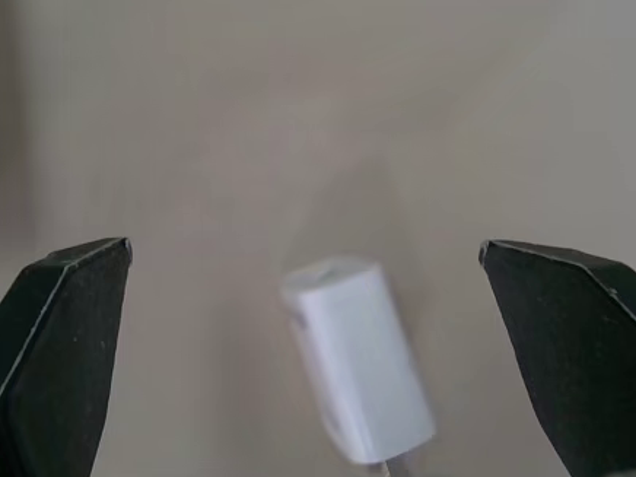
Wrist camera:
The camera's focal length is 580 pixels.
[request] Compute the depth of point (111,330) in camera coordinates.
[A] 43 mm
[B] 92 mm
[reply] B
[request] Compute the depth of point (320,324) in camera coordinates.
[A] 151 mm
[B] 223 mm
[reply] A
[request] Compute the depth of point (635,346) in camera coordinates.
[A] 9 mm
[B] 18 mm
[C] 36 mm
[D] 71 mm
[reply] D
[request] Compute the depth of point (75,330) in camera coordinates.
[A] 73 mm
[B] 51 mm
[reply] A
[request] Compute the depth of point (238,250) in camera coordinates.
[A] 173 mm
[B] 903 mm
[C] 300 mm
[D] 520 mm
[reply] A
